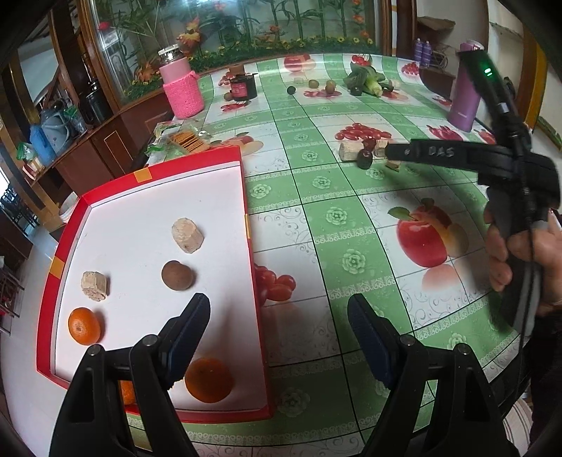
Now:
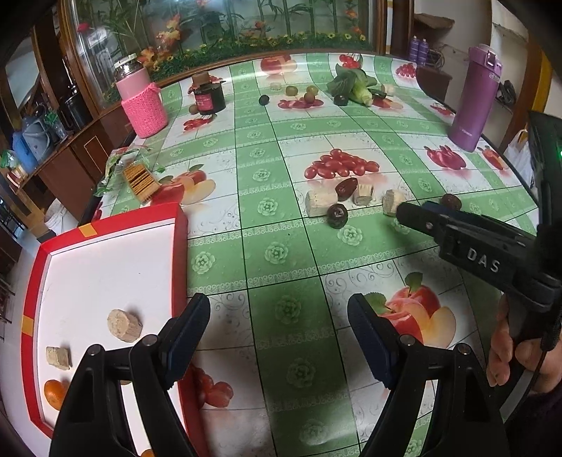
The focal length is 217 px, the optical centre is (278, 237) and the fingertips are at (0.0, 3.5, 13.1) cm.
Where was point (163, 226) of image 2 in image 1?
[224, 169]
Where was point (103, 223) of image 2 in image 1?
[161, 167]
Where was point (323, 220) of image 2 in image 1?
[354, 164]
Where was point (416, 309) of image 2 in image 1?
[433, 221]
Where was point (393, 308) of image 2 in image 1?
[416, 217]
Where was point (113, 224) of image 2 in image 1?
[172, 168]
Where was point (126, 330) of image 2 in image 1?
[192, 234]
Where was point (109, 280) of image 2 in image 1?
[167, 210]
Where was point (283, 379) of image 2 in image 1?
[339, 267]
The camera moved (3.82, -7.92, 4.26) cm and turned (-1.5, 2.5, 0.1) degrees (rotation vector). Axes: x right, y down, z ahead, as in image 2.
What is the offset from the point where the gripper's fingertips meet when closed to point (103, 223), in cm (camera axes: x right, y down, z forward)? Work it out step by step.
In image 1: (161, 167)
Lens distortion: too large to triangulate
Depth by eye ≈ 18.4 cm
Right of the camera ≈ -19.6 cm
Down from the camera ≈ -1.6 cm
Offset = (right, down, depth) - fingertips = (-19.6, -1.6, 18.4) - (0.0, 3.5, 13.1) = (-19.6, -5.1, 5.3) cm
Is that point where the fingertips would close? no
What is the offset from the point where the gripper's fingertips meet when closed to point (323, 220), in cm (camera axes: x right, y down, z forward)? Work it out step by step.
In image 1: (354, 164)
Lens distortion: too large to triangulate
Depth by eye ≈ 20.0 cm
Right of the camera = (x - centre x) · depth / focal length = (323 - 278) · 20.0 / 217 = 4.1 cm
Down from the camera = (y - centre y) · depth / focal length = (220 - 237) · 20.0 / 217 = -1.6 cm
Offset = (right, down, depth) - fingertips = (4.1, -1.6, 20.0) - (0.0, 3.5, 13.1) = (4.1, -5.1, 6.9) cm
Is that point where the fingertips would close? no
